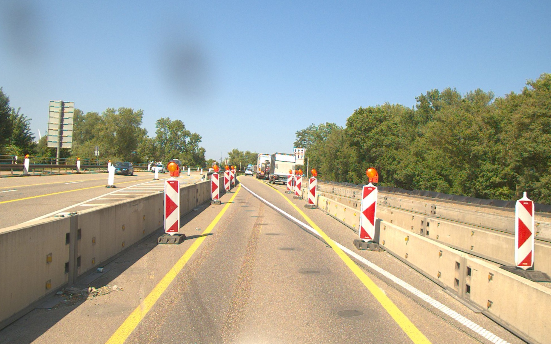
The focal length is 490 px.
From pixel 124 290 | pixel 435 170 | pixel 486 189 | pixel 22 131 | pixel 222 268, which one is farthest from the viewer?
pixel 22 131

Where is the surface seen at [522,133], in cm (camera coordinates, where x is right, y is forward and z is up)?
(1599, 3146, 237)

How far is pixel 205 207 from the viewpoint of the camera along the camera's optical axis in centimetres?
1814

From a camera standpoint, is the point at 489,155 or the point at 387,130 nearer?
the point at 489,155

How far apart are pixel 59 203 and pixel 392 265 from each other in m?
13.3

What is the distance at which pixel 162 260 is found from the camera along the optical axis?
794 cm

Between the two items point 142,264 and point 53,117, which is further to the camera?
point 53,117

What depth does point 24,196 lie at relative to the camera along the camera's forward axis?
62.2ft

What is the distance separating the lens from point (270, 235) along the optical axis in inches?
426

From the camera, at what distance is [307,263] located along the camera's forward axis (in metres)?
7.70

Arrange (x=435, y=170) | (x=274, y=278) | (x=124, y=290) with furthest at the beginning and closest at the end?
(x=435, y=170)
(x=274, y=278)
(x=124, y=290)

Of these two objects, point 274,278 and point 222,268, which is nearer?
point 274,278

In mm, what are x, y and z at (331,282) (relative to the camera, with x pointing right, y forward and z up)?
(735, 6408, -1394)

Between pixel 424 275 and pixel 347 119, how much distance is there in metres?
59.3

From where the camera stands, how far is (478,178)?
3740cm

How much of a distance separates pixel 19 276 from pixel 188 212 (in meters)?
11.0

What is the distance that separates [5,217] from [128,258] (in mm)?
6467

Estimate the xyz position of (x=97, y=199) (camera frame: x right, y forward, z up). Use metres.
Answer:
(-7.38, 20.12, -1.08)

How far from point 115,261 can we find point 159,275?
1421 millimetres

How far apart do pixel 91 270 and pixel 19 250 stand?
6.65 feet

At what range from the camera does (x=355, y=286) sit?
6.23m

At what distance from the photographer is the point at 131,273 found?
697 centimetres

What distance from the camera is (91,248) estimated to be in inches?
264
